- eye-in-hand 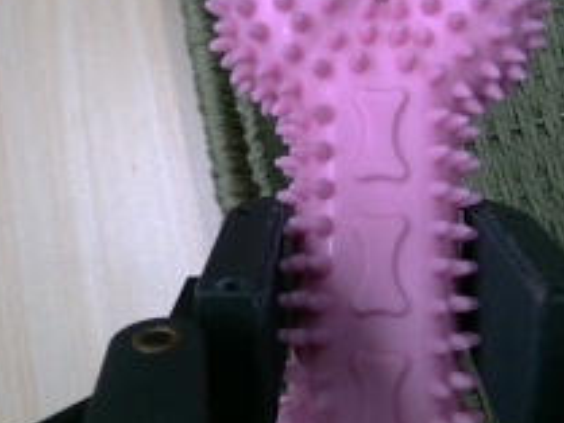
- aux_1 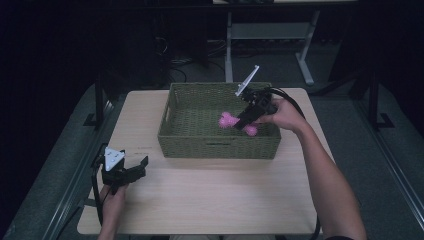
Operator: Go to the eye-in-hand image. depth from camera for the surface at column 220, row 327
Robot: 70mm
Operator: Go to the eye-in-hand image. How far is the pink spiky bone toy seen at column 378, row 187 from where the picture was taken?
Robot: 78mm
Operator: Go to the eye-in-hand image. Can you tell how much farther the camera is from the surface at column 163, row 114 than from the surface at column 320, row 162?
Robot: 203mm
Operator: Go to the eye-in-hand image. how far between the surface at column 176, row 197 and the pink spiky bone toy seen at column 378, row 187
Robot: 205mm
